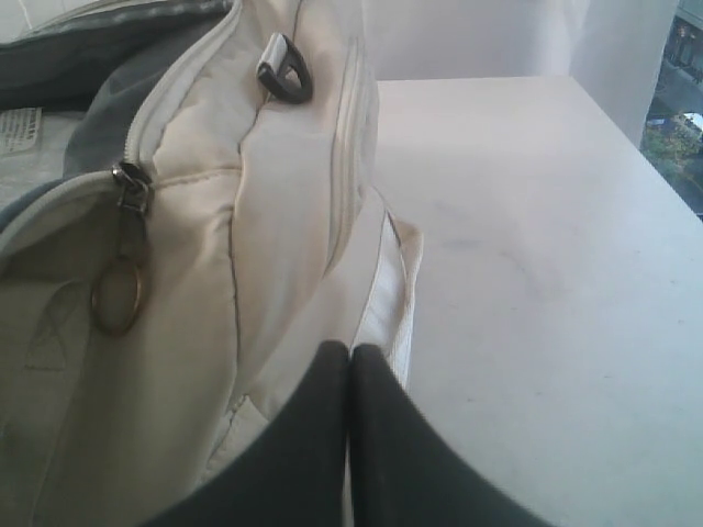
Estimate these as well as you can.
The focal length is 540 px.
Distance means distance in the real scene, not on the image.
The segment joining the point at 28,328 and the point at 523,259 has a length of 32.7 cm.
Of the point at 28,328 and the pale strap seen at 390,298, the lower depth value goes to the point at 28,328.
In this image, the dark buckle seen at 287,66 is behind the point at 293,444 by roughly 19.4 cm.
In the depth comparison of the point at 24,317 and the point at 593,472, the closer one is the point at 24,317.
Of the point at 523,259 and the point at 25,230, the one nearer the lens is the point at 25,230.
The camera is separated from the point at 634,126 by 75.6 cm.
